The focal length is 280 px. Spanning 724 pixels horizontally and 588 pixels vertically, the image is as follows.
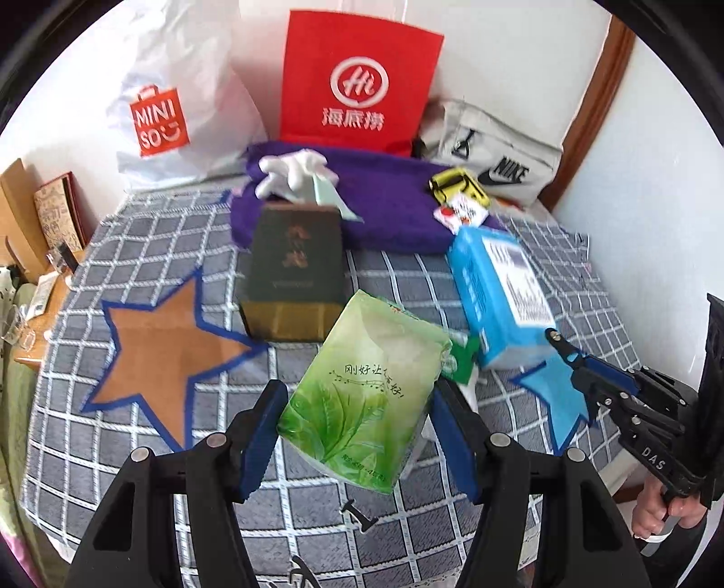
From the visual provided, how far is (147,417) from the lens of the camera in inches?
6.73

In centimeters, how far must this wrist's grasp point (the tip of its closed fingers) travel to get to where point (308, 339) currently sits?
11.8

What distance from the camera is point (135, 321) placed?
21.2 cm

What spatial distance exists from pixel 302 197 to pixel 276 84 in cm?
28.0

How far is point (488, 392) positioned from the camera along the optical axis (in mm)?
244

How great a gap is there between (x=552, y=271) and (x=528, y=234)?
8.9 cm

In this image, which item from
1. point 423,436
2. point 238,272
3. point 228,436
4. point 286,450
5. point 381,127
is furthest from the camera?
point 381,127

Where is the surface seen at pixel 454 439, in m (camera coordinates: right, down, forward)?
(0.033, 0.042, 0.084)

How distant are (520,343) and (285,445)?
8.41 inches

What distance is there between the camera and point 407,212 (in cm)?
37.6

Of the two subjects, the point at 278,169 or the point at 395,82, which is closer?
the point at 278,169

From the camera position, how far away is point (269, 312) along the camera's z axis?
198 mm

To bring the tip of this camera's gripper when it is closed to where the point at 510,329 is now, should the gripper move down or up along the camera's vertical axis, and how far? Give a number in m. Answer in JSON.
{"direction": "up", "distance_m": 0.021}

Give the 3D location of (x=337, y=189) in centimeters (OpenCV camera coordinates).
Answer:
(-2.9, -18.1, 37.3)

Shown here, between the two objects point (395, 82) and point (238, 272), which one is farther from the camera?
point (395, 82)

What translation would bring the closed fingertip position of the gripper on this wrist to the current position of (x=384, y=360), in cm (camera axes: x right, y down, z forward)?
(1.1, -1.6, -1.8)

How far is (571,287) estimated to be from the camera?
1.241 feet

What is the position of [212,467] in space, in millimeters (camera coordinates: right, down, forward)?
(-40, 42, 61)

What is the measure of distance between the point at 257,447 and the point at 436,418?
69mm

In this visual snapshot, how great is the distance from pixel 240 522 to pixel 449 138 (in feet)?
1.972

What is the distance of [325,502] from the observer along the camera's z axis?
17.0 centimetres

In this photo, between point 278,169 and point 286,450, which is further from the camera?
point 278,169

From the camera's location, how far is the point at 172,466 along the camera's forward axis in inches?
2.46

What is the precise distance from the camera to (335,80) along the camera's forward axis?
0.299m

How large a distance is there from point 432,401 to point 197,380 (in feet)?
0.621

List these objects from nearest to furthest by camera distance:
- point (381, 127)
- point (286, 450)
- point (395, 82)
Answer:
point (286, 450) < point (395, 82) < point (381, 127)

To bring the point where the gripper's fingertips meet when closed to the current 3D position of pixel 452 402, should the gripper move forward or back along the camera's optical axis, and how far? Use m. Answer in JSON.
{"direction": "back", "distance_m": 0.034}
